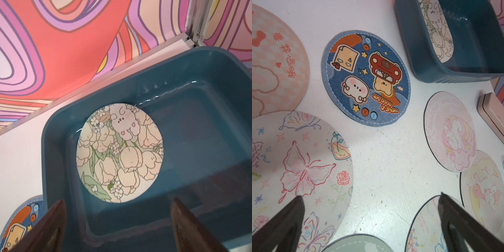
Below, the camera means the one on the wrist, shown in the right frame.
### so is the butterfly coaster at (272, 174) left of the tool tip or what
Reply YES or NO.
YES

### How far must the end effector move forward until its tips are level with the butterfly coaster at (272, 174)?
around 6.6 centimetres

